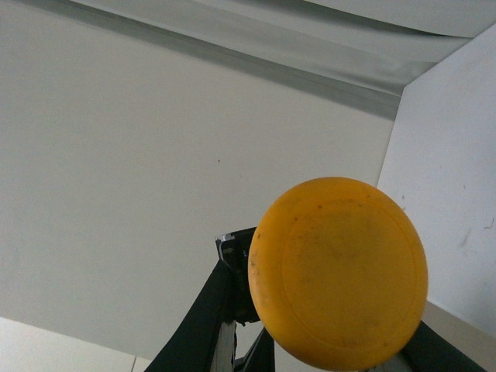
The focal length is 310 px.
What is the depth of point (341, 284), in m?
0.063
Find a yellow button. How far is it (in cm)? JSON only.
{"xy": [338, 267], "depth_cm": 6.4}
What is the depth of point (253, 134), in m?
0.789
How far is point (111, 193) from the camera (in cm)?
77.8
